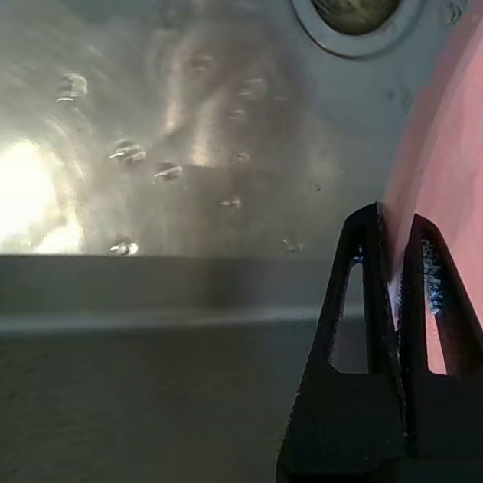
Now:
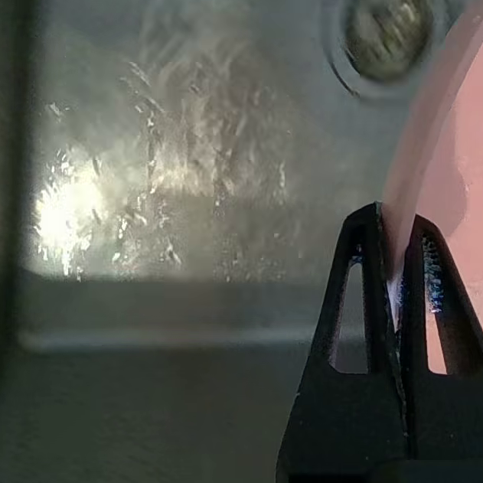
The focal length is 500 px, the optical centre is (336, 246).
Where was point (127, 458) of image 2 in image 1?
[58, 462]
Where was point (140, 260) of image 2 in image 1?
[84, 238]
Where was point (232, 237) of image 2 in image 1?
[190, 212]
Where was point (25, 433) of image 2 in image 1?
out of view
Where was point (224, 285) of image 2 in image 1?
[184, 265]
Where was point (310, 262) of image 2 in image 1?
[281, 239]
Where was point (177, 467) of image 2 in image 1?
[116, 470]
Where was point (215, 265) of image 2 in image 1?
[172, 244]
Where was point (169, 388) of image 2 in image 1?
[118, 380]
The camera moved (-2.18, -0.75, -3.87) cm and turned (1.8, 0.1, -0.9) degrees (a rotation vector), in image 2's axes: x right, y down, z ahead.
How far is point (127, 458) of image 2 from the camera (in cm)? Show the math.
In image 1: (58, 462)
Lens distortion: small
With the camera's turn undone = (58, 462) rotated by (-1.8, -0.1, 0.9) degrees = (49, 477)
Shift in x = 49 - 127 = -78 px
Pixels from centre = 49 - 336 = -287 px
Depth = (focal length × move right - pixels from centre × move ahead) / shift = (500 × (-2.18) - (-287) × (-3.87)) / (-78) = (-1090 - 1110.69) / (-78) = -2200.69 / (-78) = 28.2 cm
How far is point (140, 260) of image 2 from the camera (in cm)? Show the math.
In image 1: (84, 238)
Lens distortion: small
With the camera's turn undone = (84, 238) rotated by (-1.8, -0.1, 0.9) degrees = (83, 250)
Shift in x = 83 - 140 = -57 px
Pixels from centre = 83 - 336 = -253 px
Depth = (focal length × move right - pixels from centre × move ahead) / shift = (500 × (-2.18) - (-253) × (-3.87)) / (-57) = (-1090 - 979.11) / (-57) = -2069.11 / (-57) = 36.3 cm
